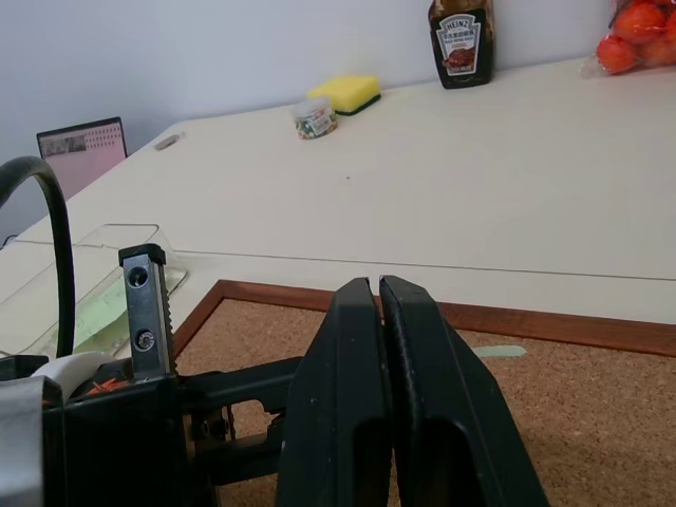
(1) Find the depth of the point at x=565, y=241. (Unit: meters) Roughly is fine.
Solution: 0.28 m
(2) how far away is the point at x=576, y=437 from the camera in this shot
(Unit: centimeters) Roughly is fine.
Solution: 18 cm
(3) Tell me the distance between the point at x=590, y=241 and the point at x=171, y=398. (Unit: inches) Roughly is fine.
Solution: 11 in
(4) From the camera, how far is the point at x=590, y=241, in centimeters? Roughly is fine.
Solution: 27 cm
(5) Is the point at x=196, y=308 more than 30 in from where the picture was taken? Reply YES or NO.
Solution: NO
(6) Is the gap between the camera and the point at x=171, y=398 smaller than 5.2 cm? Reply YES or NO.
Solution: NO
